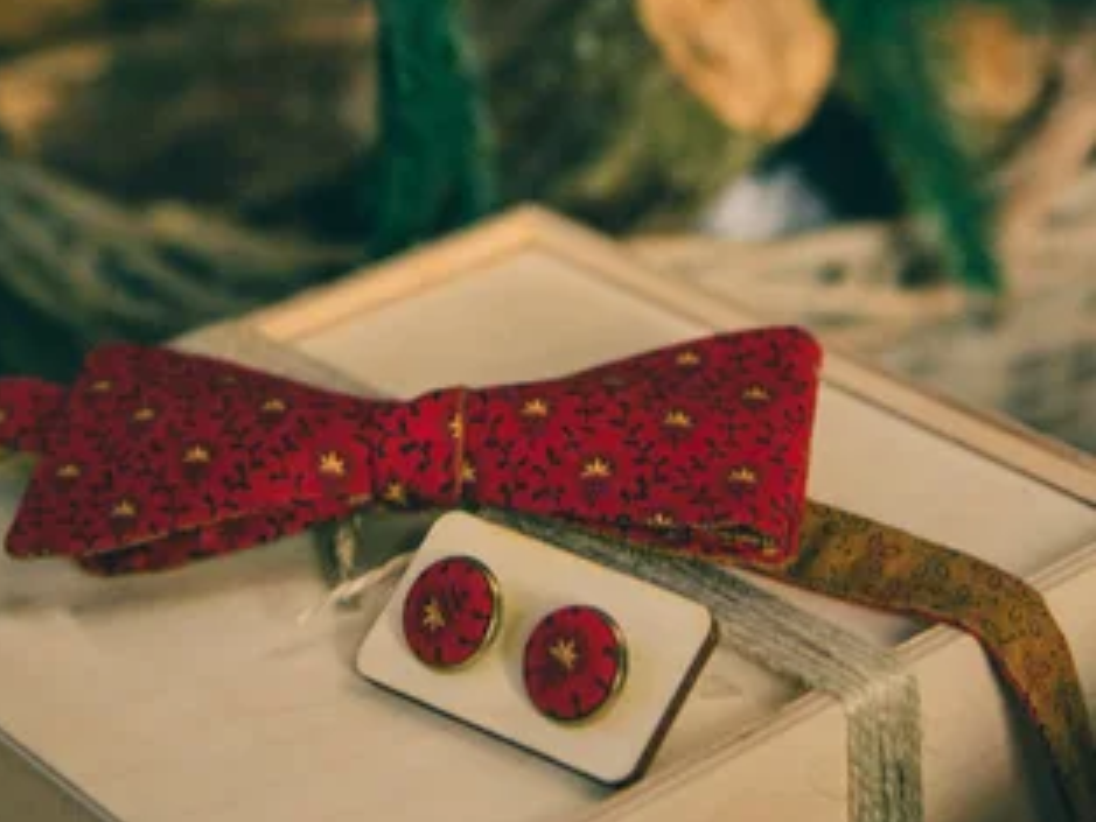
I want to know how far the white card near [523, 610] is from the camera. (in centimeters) 45.7 cm
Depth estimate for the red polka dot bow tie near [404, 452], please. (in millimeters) 473 mm
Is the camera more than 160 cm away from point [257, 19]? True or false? false
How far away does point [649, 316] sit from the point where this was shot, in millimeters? 535 mm
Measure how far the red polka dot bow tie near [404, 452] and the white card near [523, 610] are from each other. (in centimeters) 3.0 cm
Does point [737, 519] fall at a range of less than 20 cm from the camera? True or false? false
